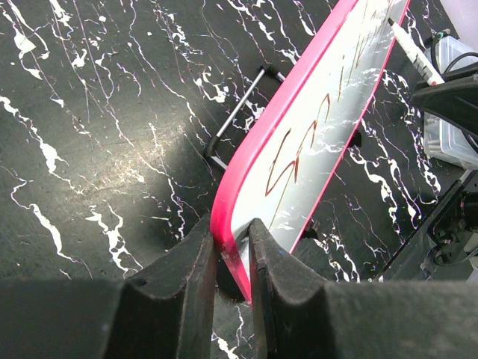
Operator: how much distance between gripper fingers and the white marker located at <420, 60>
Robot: 23.0cm
